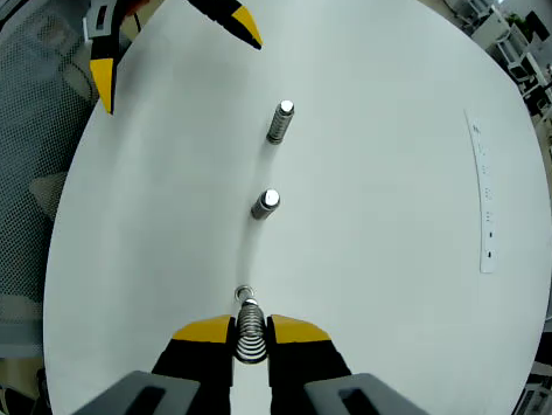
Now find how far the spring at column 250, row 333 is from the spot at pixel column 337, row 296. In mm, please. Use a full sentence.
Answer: The estimated distance from the spring at column 250, row 333 to the spot at pixel column 337, row 296 is 152 mm.
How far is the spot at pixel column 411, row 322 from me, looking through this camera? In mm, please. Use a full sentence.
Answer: Relative to the camera, the spot at pixel column 411, row 322 sits at a depth of 242 mm.
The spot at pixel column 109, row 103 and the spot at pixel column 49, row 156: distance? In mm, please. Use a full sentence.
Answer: The straight-line distance between the spot at pixel column 109, row 103 and the spot at pixel column 49, row 156 is 158 mm.
